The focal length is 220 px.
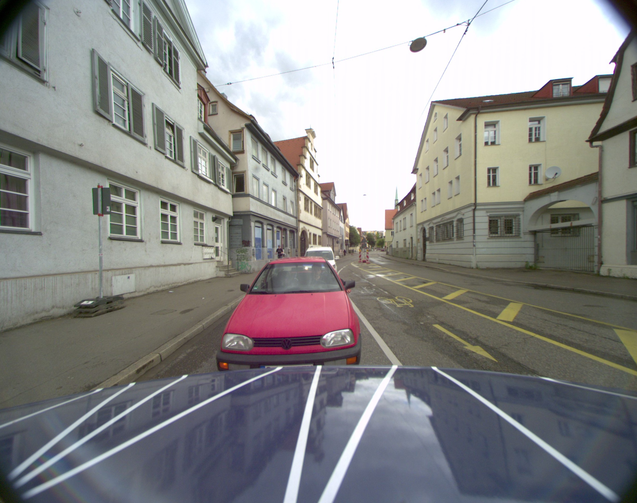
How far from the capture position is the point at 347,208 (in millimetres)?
61493

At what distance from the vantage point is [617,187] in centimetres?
996

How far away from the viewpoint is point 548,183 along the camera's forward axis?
48.3 feet

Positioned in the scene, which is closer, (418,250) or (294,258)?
(294,258)

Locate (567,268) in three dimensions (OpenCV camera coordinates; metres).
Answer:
(16.45, 0.96, 14.84)

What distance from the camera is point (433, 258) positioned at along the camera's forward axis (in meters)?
22.3

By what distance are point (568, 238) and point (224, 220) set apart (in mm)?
22188

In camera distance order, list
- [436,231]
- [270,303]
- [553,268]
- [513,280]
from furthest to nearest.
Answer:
[436,231] → [553,268] → [513,280] → [270,303]

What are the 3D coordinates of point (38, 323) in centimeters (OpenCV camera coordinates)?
(-566, 139, 450)

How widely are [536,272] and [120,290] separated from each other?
19898mm

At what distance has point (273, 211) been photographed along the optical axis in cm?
1795

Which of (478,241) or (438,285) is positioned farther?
(478,241)

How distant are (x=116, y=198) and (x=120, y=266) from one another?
2.04 metres

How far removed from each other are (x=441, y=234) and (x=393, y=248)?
2243 cm

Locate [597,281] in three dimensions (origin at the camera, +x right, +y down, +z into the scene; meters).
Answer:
(12.21, 1.21, 9.84)

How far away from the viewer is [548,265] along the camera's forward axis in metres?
15.0

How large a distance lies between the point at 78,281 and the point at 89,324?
3.87ft

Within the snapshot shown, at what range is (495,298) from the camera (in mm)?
7227

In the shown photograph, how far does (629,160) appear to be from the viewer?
9.54 meters

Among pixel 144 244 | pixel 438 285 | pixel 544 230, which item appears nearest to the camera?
pixel 144 244

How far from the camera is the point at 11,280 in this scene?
4.20 metres

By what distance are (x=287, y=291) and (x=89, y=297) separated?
513cm

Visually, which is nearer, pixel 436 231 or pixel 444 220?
pixel 444 220
